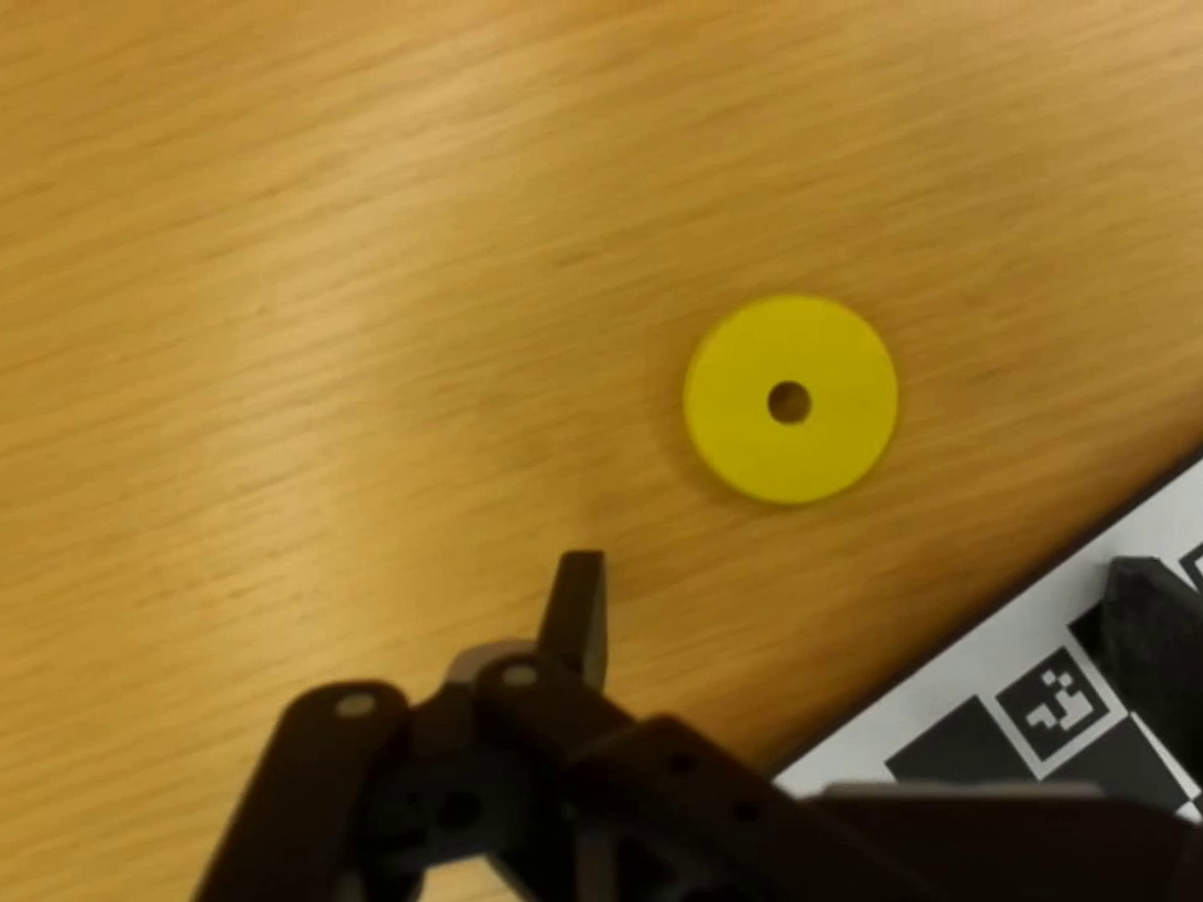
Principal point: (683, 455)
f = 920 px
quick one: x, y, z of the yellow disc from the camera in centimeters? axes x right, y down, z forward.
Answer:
(1.9, -1.1, 16.2)
